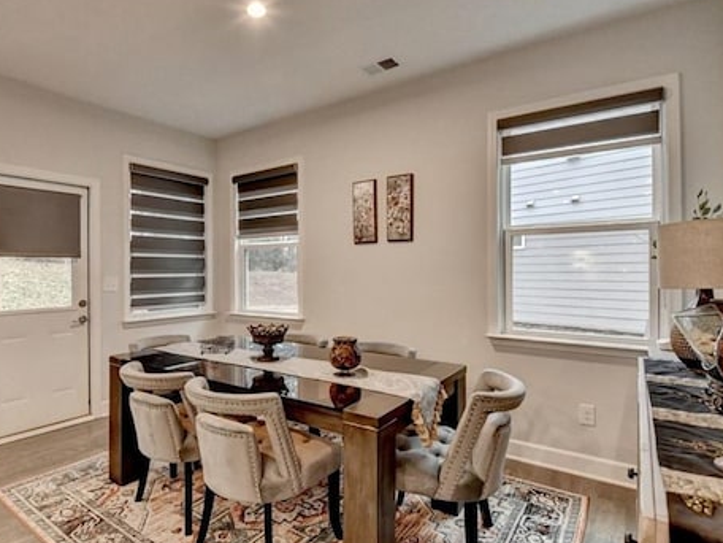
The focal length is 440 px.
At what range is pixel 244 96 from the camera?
12.1ft

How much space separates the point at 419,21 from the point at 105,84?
251 cm

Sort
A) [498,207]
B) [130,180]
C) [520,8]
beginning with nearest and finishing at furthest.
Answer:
[520,8] < [498,207] < [130,180]

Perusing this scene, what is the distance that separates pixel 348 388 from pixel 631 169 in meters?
2.19

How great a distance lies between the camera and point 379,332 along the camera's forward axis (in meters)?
3.67

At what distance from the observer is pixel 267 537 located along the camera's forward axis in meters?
1.75

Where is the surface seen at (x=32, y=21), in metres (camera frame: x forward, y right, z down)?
(2.49, -1.99, -1.51)

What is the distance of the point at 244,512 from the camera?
2303 mm

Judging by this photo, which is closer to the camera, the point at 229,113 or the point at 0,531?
the point at 0,531

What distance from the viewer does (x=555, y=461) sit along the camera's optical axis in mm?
2948

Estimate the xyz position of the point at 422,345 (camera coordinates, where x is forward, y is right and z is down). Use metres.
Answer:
(3.46, 0.46, 0.57)

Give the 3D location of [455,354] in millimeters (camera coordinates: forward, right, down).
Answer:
(3314, 685, 615)

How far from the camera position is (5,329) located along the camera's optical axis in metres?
3.22

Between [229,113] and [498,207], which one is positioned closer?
[498,207]

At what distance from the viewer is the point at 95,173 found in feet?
12.3

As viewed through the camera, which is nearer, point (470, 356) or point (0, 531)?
point (0, 531)

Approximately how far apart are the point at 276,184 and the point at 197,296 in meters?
1.56

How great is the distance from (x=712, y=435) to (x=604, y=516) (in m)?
1.56

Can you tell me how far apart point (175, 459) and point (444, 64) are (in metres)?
3.07

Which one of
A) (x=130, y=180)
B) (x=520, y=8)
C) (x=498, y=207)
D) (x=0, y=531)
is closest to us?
(x=0, y=531)

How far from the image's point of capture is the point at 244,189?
15.2 ft

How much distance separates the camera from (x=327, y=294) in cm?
400

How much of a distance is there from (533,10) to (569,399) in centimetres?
237
